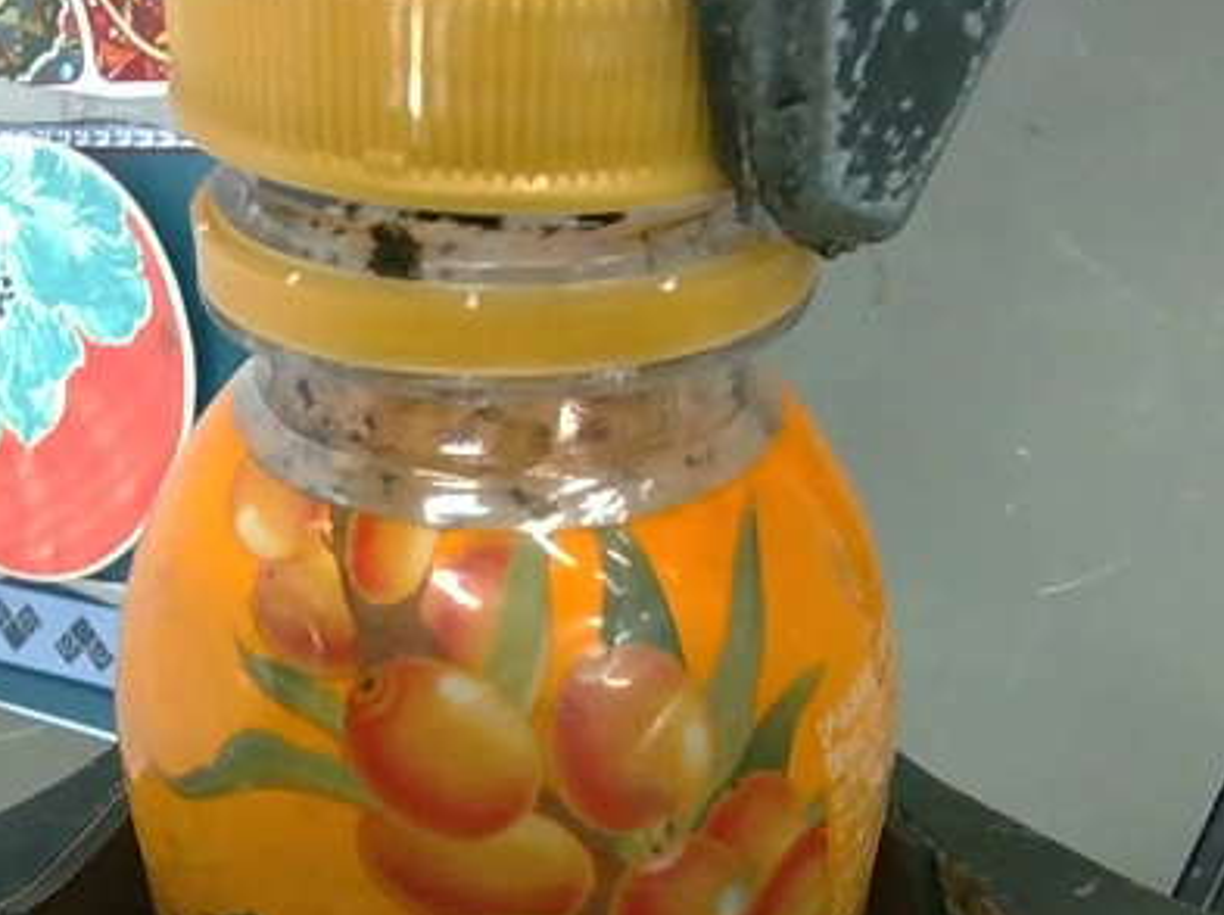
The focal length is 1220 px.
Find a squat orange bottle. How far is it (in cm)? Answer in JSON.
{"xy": [506, 695], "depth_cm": 7.0}
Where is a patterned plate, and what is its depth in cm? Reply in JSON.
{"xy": [29, 343], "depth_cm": 61.5}
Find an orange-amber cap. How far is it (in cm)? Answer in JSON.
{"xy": [425, 17], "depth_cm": 5.5}
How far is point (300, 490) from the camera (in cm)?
7.4
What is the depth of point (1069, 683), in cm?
44.4
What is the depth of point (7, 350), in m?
0.622
